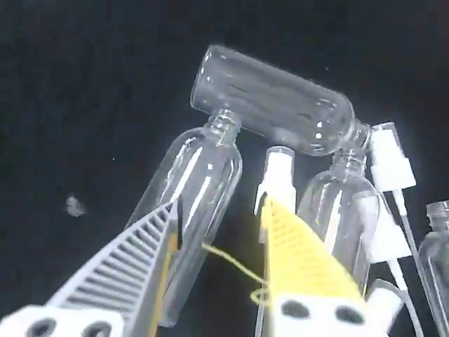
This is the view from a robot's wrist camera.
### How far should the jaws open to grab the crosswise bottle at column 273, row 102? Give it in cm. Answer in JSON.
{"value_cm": 3.9}

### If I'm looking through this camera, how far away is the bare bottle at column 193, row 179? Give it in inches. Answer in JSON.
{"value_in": 6.2}

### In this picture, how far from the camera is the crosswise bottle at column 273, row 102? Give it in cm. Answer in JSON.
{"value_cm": 18.0}

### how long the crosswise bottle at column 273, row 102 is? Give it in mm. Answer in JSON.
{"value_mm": 94}

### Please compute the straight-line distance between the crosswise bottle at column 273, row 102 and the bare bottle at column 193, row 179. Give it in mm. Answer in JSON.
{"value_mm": 65}

